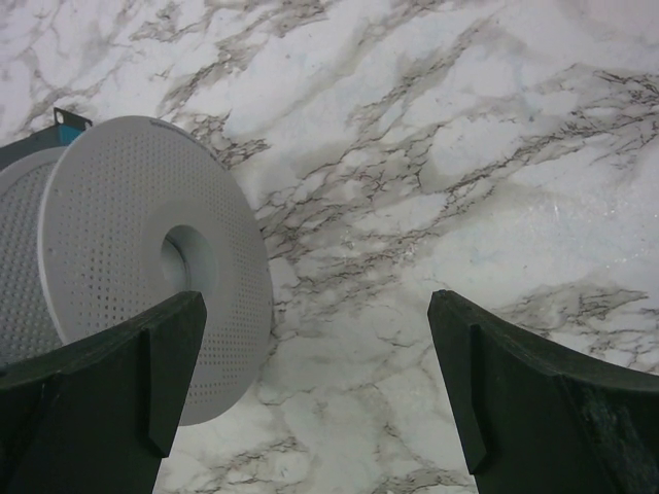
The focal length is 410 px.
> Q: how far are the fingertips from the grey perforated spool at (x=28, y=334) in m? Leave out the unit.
0.182
